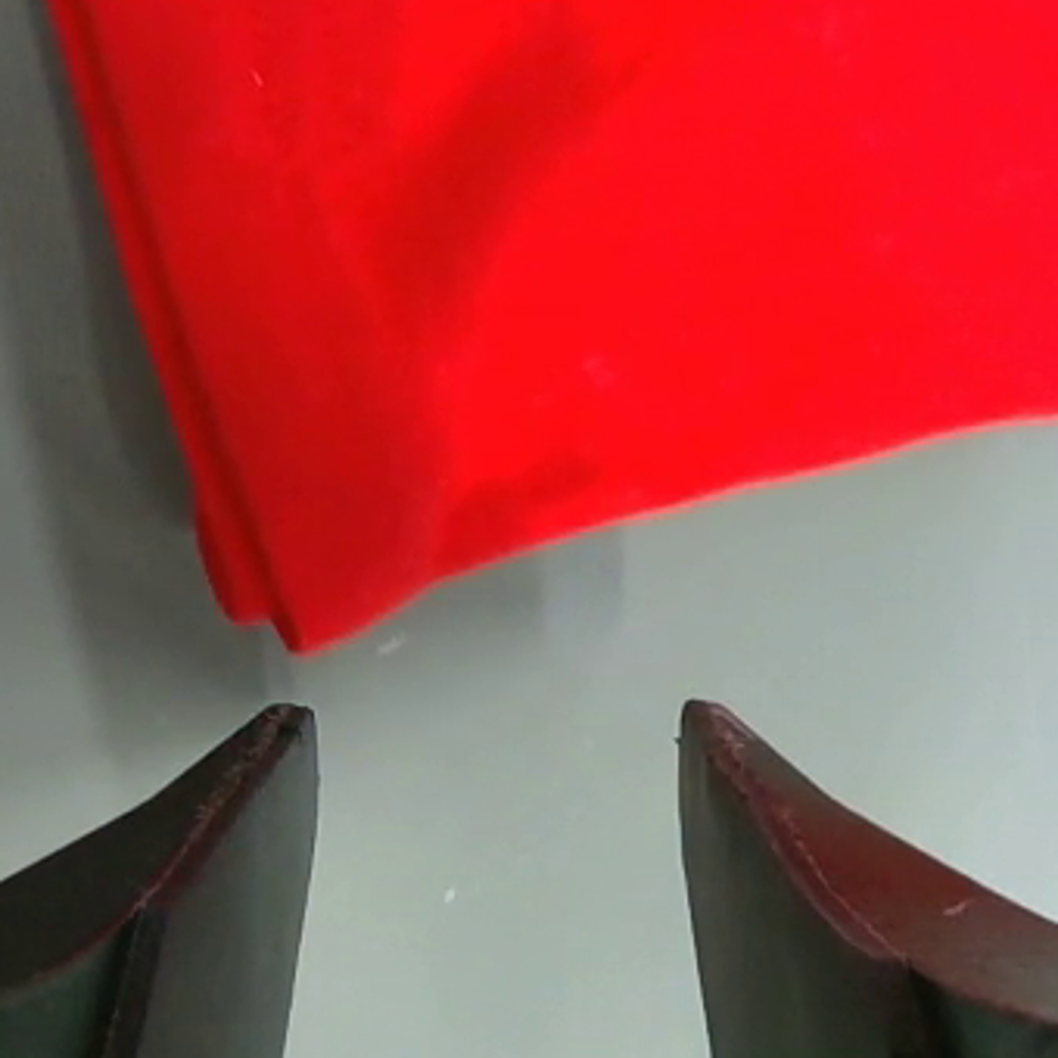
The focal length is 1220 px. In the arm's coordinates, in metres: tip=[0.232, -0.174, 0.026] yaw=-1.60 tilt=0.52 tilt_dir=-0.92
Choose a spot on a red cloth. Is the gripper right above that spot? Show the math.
Red cloth: at (571, 185)
Going straight down, the gripper lands at: (442, 659)
Offset right in the image ≈ 0.013 m
Offset up in the image ≈ 0.063 m
Image right, in the arm's axes = (cos(yaw), sin(yaw)) = (cos(-1.60), sin(-1.60)) = (-0.029, -1.000)
Image up, in the arm's axes = (-sin(yaw), cos(yaw)) = (1.000, -0.029)
Move = offset right * image right + offset up * image up = 0.013 * (-0.029, -1.000) + 0.063 * (1.000, -0.029) = (0.063, -0.015) m
Goal = tip + move = (0.232, -0.174) + (0.063, -0.015) = (0.295, -0.189) m
Distance to move = sqrt(0.063^2 + (-0.015)^2) = 0.065 m
Lined up (within 0.02 m)? 0.065 >= 0.02, so no
